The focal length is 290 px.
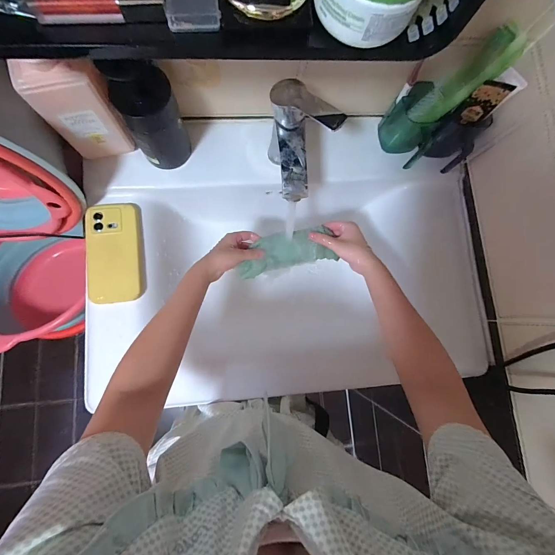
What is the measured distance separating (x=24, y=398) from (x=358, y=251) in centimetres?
161.5

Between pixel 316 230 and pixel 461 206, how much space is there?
30.9 centimetres

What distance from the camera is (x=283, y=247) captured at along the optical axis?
52.2 centimetres

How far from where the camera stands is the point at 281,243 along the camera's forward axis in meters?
0.519

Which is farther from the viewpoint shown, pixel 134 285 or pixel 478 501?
pixel 134 285

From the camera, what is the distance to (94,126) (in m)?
0.423

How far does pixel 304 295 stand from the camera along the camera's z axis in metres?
0.633

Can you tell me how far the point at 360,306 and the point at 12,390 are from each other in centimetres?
157.8

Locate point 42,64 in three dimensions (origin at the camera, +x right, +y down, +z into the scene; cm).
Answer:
(-27.3, -24.8, 32.8)

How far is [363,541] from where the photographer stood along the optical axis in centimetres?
21.9

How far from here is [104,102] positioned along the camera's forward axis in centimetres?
38.5

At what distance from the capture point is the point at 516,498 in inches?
8.84

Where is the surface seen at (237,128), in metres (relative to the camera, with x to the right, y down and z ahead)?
(-0.073, -0.269, 0.521)

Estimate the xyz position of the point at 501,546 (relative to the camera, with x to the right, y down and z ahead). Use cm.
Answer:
(14.1, 16.9, 19.2)

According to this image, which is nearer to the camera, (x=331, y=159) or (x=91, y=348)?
(x=91, y=348)

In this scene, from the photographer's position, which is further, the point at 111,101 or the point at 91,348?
the point at 91,348

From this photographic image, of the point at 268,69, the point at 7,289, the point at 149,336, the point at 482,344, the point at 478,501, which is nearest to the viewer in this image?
the point at 478,501

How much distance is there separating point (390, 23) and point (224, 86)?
290 mm

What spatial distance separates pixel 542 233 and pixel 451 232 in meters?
0.144

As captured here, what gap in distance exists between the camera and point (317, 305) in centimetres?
62.7

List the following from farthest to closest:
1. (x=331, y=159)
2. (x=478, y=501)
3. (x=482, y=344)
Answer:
1. (x=331, y=159)
2. (x=482, y=344)
3. (x=478, y=501)

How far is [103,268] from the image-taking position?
19.08 inches

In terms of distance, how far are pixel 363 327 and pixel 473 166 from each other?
36.5 centimetres
